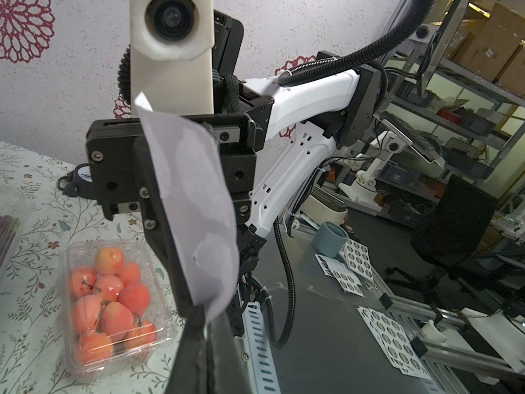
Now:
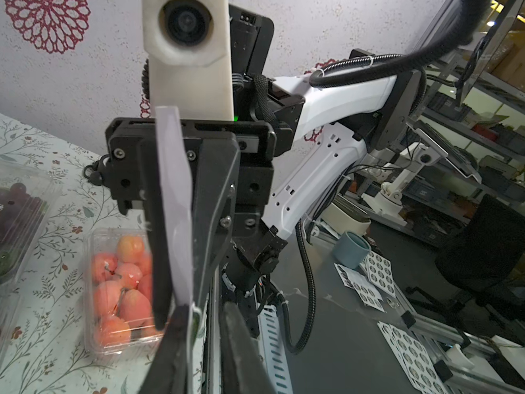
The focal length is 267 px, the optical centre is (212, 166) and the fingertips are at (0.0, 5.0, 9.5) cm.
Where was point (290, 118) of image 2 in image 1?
[261, 118]
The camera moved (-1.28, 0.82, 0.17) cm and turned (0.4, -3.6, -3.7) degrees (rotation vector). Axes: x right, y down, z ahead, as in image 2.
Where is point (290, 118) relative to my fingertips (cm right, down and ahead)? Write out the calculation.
Same point in image 1: (261, 118)
Lens distortion: small
With the camera's turn undone = (261, 118) rotated by (-0.4, 3.6, 3.7) degrees = (281, 123)
Disparity in x = 281 - 290 = -9 px, too small to triangulate
Estimated depth ≈ 25.8 cm
Right of the camera ≈ 7.6 cm
Down from the camera ≈ -4.4 cm
Offset = (right, down, depth) - fingertips = (7.6, -4.4, 25.8) - (0.0, 5.0, 9.5) = (7.6, -9.4, 16.3) cm
Is that point where the fingertips would close? no
